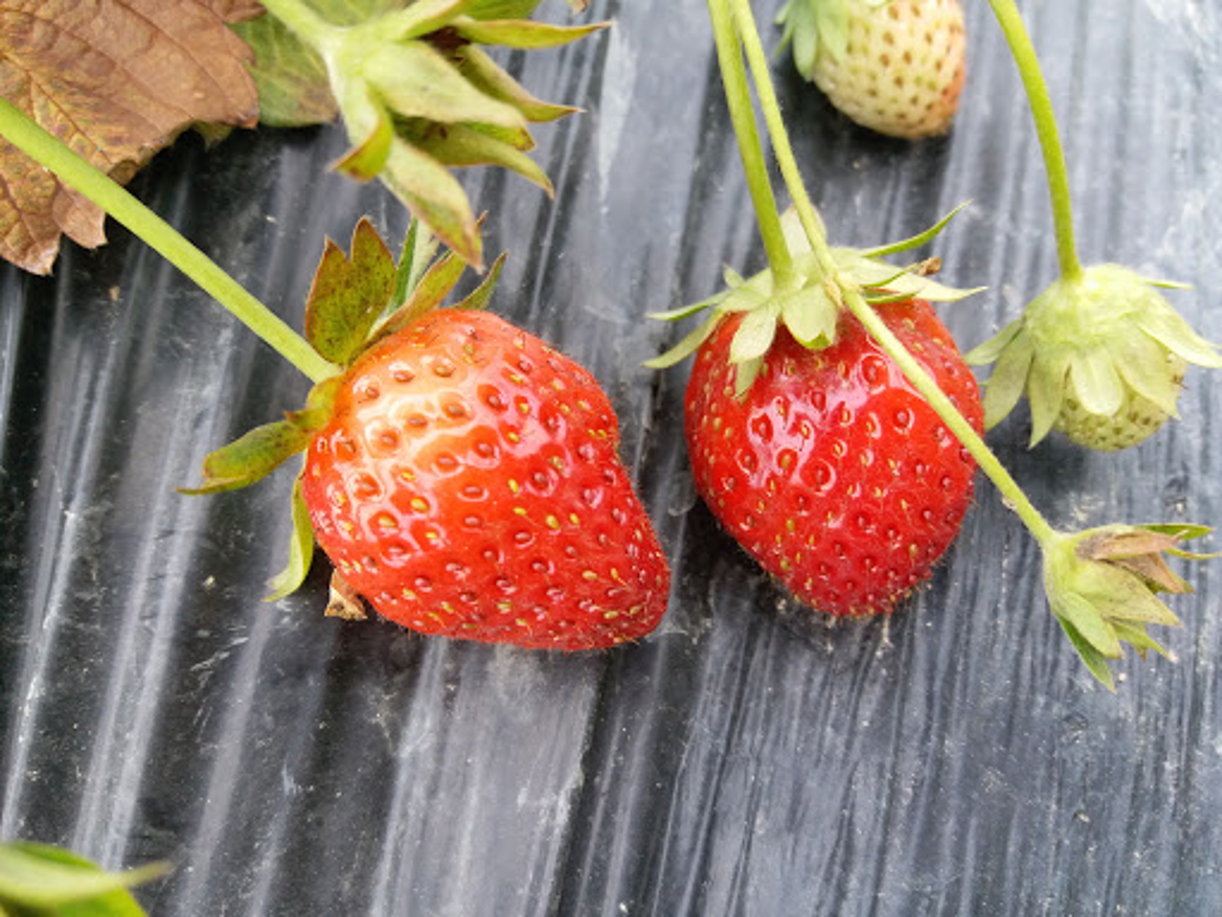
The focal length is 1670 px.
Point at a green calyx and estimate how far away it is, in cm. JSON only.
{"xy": [342, 340], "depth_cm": 14.8}
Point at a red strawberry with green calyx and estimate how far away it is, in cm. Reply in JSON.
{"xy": [459, 471], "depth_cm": 14.4}
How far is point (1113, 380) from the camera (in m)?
0.17
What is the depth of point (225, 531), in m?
0.17
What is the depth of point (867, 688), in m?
0.18
